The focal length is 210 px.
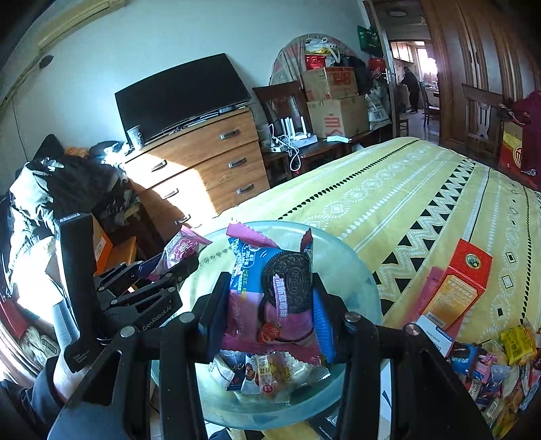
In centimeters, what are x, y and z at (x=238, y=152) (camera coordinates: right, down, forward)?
(-18.1, -42.5, 113.9)

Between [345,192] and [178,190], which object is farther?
[178,190]

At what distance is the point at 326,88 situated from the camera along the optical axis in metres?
1.269

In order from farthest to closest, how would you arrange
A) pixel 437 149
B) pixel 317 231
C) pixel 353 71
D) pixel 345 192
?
pixel 353 71
pixel 437 149
pixel 345 192
pixel 317 231

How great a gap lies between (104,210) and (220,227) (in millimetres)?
801

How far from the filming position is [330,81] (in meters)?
1.224

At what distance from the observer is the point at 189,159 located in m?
1.015

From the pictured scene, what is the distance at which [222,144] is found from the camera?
1.065m

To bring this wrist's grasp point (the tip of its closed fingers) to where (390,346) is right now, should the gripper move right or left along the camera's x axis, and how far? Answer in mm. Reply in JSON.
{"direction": "right", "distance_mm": 45}

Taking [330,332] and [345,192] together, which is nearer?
[330,332]

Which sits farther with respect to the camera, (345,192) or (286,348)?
(345,192)

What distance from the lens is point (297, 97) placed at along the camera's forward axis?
4.863 ft

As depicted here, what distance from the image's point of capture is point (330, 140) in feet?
4.706

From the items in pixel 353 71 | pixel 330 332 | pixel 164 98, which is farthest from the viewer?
pixel 353 71

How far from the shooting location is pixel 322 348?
74 millimetres

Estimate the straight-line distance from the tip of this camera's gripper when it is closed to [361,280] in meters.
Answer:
0.187

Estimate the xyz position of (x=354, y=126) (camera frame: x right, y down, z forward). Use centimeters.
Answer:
(67.7, -79.6, 141.7)

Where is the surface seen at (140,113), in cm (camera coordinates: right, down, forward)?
(-76.5, -66.9, 92.0)

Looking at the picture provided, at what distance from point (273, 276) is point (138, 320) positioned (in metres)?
0.106

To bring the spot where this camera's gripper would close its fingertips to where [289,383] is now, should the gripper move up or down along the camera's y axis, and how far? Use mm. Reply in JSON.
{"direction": "down", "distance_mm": 168}

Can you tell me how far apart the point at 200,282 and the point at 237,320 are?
38.4 centimetres

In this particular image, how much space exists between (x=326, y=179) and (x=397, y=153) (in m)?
0.432

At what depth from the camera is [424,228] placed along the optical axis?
0.438m

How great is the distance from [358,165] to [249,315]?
818 millimetres

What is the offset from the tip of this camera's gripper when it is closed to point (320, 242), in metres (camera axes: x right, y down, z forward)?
(0.088, -0.008, 0.223)

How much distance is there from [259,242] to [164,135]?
1.133m

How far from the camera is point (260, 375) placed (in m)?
0.233
